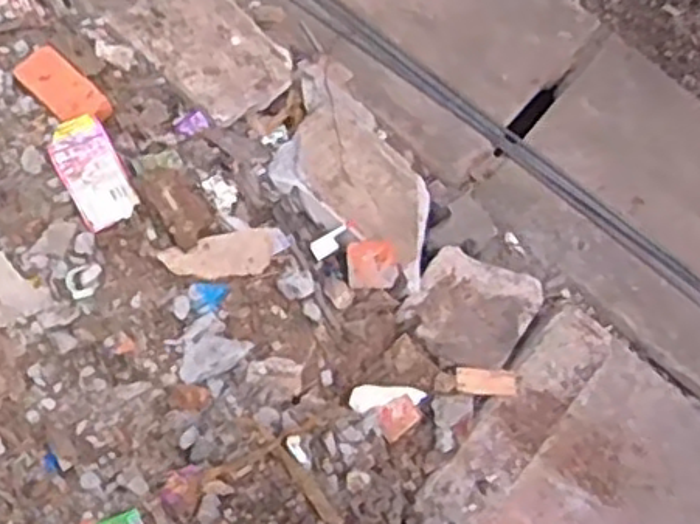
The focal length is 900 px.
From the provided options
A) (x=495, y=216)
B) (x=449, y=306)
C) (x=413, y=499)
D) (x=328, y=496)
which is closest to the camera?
(x=328, y=496)

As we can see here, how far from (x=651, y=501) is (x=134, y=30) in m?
1.226

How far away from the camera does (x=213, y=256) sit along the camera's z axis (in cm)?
151.0

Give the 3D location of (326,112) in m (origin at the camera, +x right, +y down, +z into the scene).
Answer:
(-0.044, -0.280, 1.681)

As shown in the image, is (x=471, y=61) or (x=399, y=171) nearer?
(x=399, y=171)

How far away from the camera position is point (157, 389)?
141.4cm

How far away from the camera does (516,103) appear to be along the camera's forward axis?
1.885 meters

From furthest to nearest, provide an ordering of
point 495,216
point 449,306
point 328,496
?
point 495,216 > point 449,306 > point 328,496

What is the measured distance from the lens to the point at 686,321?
5.983 feet

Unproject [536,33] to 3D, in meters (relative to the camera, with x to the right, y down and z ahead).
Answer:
(0.401, -0.493, 1.955)

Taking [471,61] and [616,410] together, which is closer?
[616,410]

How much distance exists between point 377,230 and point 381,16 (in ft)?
1.821

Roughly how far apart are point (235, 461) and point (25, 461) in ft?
1.102

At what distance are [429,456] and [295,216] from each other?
0.482 meters

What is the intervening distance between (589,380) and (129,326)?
785 millimetres

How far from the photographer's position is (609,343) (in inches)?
62.83

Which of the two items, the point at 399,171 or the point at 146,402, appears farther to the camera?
the point at 399,171

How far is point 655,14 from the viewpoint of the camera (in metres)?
2.042

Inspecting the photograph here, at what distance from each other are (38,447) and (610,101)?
1.338 m

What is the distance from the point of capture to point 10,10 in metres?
1.592

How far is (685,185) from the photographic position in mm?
1903

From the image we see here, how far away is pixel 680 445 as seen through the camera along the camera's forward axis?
155.5 centimetres

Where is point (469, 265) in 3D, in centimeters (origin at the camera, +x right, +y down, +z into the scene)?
(21.7, 0.7, 164.3)
